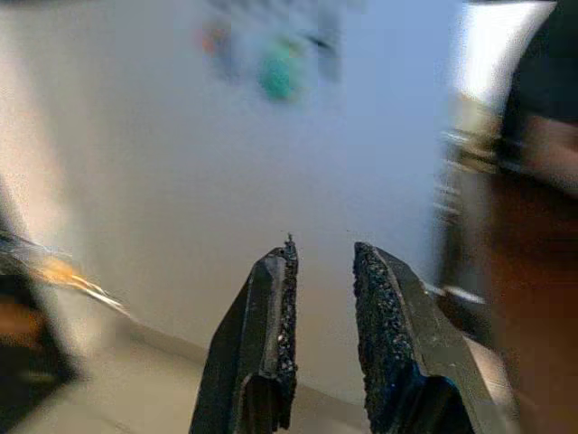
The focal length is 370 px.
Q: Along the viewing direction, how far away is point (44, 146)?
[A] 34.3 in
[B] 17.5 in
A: [A] 34.3 in
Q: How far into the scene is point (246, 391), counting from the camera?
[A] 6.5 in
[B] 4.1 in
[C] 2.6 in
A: [C] 2.6 in
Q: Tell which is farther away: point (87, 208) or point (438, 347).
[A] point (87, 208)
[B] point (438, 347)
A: [A] point (87, 208)
